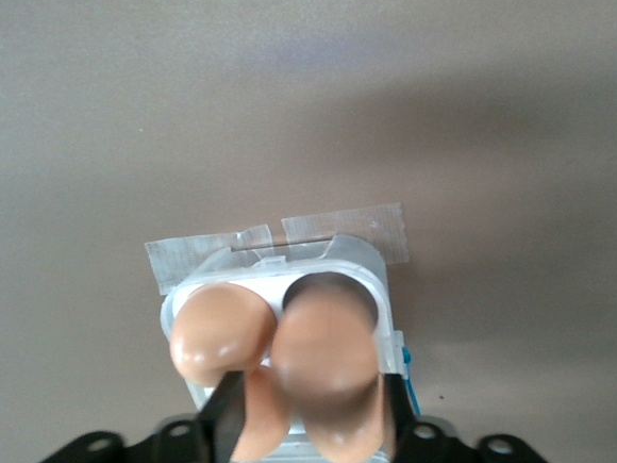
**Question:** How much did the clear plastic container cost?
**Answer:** The photo doesn't show what the container cost, so I can't tell.

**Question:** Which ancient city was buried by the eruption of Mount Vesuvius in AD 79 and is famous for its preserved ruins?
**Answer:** The Roman city of Pompeii was buried by that eruption.

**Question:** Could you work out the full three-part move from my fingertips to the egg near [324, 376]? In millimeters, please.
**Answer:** 4 millimetres right, then 16 millimetres up, then 18 millimetres back

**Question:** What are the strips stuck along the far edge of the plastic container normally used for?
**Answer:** Sticking or holding things in place

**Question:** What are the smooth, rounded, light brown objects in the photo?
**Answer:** Eggs

